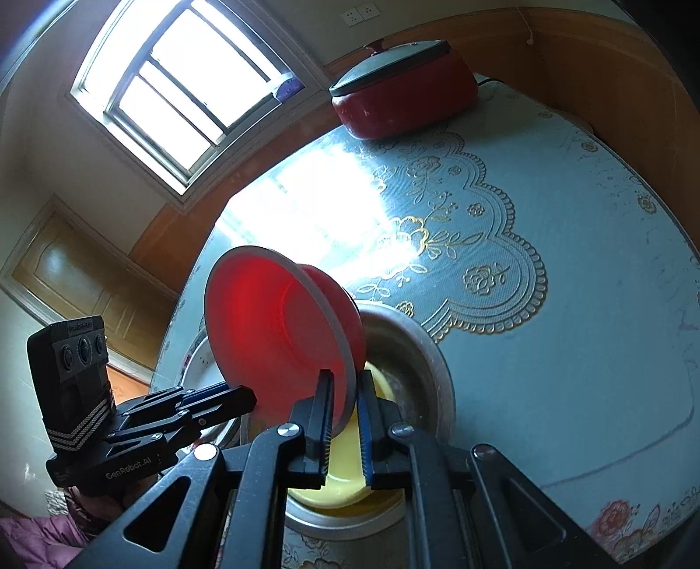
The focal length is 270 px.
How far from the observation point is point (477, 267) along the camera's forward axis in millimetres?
225

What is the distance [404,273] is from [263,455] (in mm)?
233

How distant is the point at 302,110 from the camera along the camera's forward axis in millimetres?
1133

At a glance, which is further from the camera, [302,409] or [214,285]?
[214,285]

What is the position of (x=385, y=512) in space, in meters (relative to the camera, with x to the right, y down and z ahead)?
(0.023, 0.115, 0.116)

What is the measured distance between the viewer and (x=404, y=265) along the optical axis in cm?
27.5

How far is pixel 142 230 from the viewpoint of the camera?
5.914 ft

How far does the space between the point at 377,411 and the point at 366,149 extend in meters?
0.543

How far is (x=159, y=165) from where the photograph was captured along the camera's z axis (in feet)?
4.620

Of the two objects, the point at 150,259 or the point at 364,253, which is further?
the point at 150,259

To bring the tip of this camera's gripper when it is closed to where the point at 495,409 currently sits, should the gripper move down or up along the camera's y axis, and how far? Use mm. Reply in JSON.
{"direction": "down", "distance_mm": 37}

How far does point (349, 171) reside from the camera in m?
0.470

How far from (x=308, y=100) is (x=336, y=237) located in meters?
1.199

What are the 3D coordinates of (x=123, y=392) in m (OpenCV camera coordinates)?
(-2.050, 0.814, 1.767)

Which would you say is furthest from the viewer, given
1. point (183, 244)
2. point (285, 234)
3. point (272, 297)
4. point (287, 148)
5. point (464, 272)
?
point (183, 244)

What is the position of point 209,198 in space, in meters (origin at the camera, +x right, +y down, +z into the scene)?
(-0.940, -0.743, 1.606)

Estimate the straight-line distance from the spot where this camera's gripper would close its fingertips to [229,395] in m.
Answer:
0.082

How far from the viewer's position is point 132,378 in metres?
1.907

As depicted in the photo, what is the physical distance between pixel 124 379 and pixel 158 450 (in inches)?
105.55

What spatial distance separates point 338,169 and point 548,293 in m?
0.464

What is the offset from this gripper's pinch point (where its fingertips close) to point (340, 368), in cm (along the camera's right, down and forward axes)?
(-0.4, 0.2, 3.1)

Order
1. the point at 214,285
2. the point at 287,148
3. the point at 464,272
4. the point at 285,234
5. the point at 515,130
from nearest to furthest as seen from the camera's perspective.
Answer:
the point at 214,285
the point at 464,272
the point at 515,130
the point at 285,234
the point at 287,148

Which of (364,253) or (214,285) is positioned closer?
(214,285)

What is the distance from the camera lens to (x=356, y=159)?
486mm

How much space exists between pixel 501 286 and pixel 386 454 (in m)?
0.187

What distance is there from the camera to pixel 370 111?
42.1 cm

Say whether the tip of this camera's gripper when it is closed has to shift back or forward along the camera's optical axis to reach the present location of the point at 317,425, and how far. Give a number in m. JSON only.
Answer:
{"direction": "back", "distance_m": 0.043}
